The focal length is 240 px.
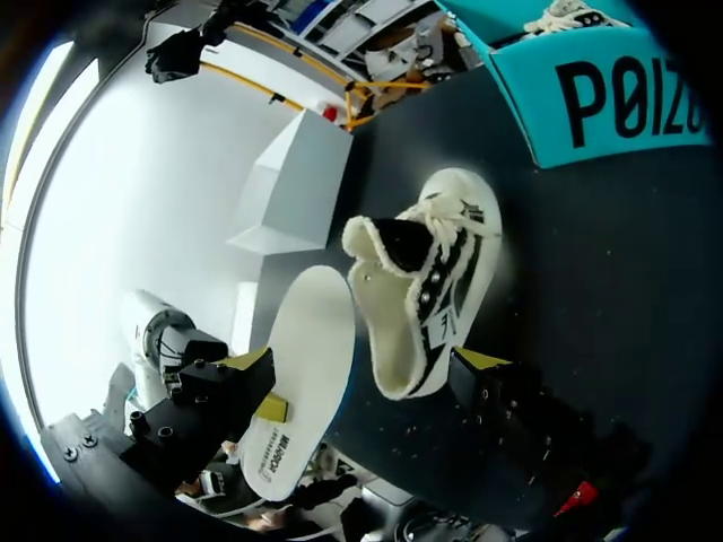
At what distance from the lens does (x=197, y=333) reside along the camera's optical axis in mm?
223

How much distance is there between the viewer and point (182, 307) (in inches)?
45.29

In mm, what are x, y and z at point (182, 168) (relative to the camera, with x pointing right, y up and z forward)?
(-1196, 658, 1137)

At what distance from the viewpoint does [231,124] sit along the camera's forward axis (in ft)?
4.37

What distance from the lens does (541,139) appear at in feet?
0.51

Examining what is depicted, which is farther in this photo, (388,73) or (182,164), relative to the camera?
(388,73)

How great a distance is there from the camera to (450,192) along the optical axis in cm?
21.6

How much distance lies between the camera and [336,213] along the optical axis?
479mm

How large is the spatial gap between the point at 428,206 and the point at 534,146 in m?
0.14

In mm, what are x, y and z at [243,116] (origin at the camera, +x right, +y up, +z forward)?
(-919, 1158, 1386)

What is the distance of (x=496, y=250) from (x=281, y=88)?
2323 millimetres

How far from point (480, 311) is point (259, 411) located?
0.751 feet

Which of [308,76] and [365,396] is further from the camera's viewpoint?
[308,76]

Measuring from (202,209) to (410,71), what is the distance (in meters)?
1.92

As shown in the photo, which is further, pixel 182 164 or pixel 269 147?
pixel 182 164

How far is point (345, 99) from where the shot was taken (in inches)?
71.17

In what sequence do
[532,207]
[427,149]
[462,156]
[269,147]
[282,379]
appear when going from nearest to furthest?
[282,379], [532,207], [462,156], [427,149], [269,147]

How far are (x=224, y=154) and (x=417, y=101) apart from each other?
1515 millimetres

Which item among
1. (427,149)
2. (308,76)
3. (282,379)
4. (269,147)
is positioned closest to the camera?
(282,379)

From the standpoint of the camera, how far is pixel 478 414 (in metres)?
0.07

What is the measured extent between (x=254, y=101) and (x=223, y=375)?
2.10 meters

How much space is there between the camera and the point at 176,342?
0.19 meters

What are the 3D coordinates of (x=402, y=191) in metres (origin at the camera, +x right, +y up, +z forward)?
(0.060, 0.120, 0.355)
